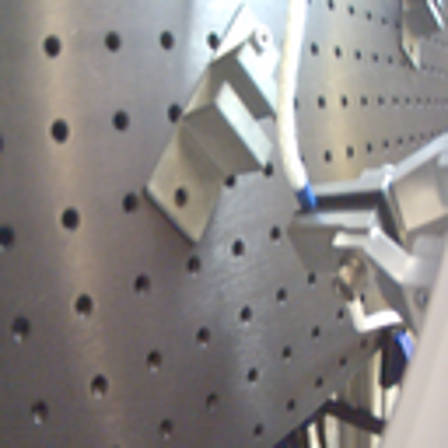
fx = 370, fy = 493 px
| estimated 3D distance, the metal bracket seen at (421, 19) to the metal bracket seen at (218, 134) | 0.25 m |
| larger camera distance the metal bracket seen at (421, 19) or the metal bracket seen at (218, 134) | The metal bracket seen at (421, 19) |
